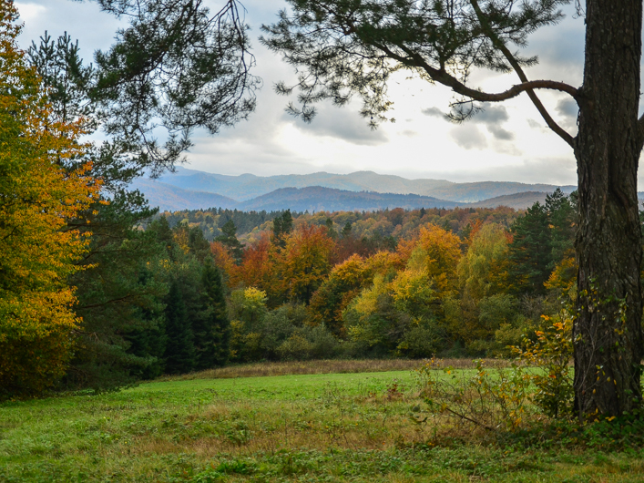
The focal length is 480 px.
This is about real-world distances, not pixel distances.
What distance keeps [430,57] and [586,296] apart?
3890 millimetres

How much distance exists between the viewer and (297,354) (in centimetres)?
4179

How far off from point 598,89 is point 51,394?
19647mm

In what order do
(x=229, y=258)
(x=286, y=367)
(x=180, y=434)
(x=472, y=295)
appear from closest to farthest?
1. (x=180, y=434)
2. (x=286, y=367)
3. (x=472, y=295)
4. (x=229, y=258)

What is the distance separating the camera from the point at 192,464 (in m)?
5.86

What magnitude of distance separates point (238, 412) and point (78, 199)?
9.53m

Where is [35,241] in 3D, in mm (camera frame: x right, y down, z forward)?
(-7814, -10, 13091)

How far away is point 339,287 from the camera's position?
50.4m

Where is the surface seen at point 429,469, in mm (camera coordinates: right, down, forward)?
(1172, 2489, 5169)

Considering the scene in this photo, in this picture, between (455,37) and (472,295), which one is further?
(472,295)

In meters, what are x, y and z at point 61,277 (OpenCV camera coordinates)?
(-7.90, 1.09, 14.56)

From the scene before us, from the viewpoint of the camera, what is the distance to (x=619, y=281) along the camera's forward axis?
611 cm

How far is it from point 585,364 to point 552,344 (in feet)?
1.57

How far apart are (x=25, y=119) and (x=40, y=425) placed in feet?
32.4

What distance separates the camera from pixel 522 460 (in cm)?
518

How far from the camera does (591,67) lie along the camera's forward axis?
21.2 ft

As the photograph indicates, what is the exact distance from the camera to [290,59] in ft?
25.8

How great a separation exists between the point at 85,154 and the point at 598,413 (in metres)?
17.9

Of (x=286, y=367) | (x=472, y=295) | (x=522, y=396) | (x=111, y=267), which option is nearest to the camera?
(x=522, y=396)

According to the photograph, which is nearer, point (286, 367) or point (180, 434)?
point (180, 434)

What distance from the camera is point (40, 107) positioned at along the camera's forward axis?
1444 cm

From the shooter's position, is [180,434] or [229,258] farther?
[229,258]

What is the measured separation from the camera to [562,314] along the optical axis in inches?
268
